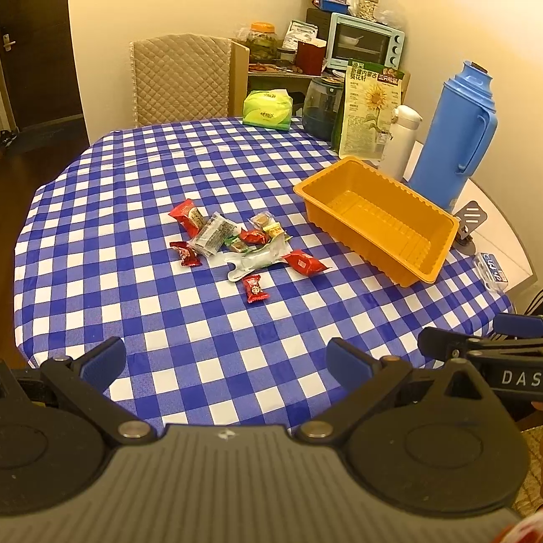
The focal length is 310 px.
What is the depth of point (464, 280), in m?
0.467
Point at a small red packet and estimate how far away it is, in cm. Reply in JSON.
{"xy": [307, 265], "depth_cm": 44.8}
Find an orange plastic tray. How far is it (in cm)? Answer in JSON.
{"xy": [392, 227], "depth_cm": 55.3}
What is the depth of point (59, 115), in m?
2.645
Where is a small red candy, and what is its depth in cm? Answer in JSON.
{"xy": [188, 257], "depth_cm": 46.4}
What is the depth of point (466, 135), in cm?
43.8
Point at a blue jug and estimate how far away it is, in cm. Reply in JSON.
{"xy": [464, 121], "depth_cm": 42.4}
